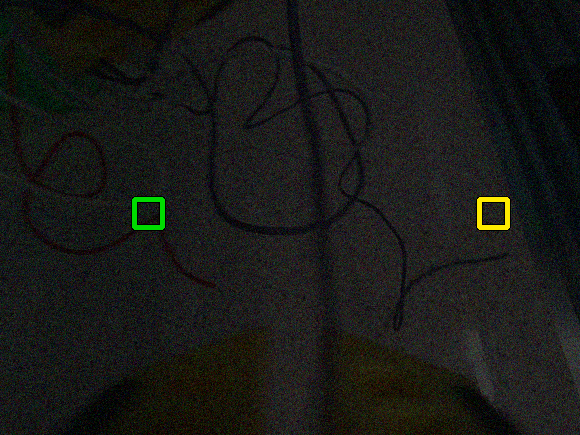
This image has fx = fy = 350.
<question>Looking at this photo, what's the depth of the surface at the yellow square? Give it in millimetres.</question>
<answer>Approximately 218 millimeters</answer>
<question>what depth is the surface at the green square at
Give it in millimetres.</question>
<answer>Approximately 238 millimeters</answer>
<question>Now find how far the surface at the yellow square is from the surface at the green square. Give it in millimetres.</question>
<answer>Approximately 223 millimeters</answer>
